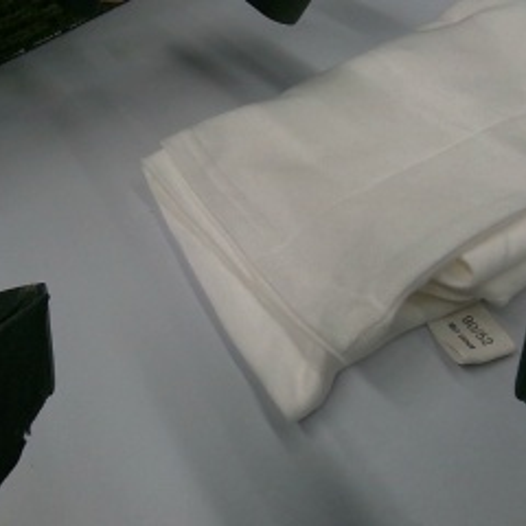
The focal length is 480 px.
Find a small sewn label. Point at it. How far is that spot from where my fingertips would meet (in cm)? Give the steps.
Where the fingertips would meet: pixel (273, 290), depth ≈ 11.2 cm
Small sewn label: pixel (472, 334), depth ≈ 16.3 cm
Ahead = object depth - fingertip depth = 16.3 - 11.2 = 5.1 cm
Right of the fingertips ≈ 7.2 cm
Down from the fingertips ≈ 1.8 cm
Total distance = sqrt(ahead^2 + right^2 + down^2) = sqrt(5.1^2 + 7.2^2 + 1.8^2) = 9.0 cm
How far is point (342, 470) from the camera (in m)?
0.150
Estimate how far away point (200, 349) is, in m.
0.183
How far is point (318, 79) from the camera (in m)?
0.224
